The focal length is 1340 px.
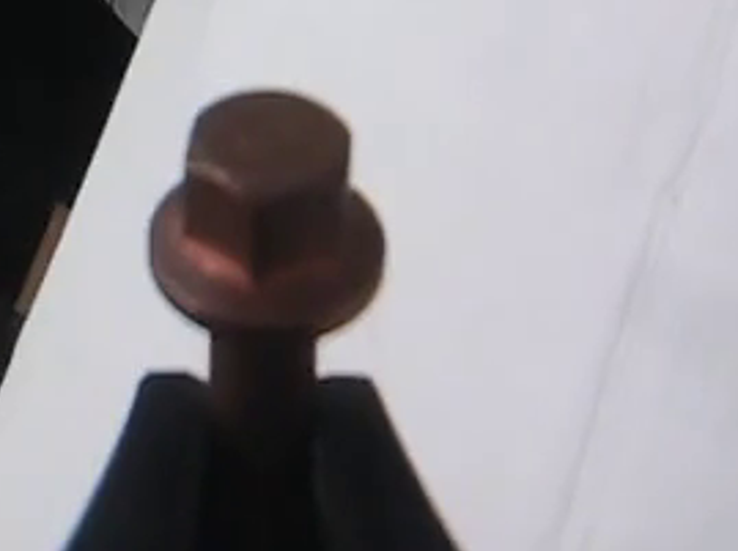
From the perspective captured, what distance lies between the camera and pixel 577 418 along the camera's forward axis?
41.8 centimetres

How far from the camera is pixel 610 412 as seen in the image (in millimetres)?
410

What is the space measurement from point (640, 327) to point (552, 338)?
3.2cm

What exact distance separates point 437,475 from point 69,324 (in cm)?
25.9

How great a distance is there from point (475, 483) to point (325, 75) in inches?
8.46

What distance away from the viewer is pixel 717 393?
1.271ft

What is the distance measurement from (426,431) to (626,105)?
12.5cm

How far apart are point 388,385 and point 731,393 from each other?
133 mm

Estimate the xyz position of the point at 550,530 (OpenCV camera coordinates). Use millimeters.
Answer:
(51, 71, 410)

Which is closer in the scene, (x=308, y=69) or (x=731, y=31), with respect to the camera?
(x=731, y=31)

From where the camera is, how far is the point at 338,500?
102mm

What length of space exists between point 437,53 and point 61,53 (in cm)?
83.4

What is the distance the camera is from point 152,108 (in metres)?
0.68

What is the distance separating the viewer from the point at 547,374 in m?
0.43

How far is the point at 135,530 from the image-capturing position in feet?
0.32

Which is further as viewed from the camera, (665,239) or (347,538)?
(665,239)

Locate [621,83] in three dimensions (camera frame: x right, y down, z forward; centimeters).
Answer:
(8.5, -6.4, 45.7)

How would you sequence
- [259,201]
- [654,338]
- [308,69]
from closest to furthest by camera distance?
[259,201] → [654,338] → [308,69]

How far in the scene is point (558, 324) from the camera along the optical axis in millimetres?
437

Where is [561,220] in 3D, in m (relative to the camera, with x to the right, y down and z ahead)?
(0.063, -0.018, 0.453)

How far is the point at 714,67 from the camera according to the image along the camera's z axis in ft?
1.41

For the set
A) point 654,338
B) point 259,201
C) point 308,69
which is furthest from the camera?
point 308,69

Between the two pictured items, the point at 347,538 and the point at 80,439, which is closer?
the point at 347,538
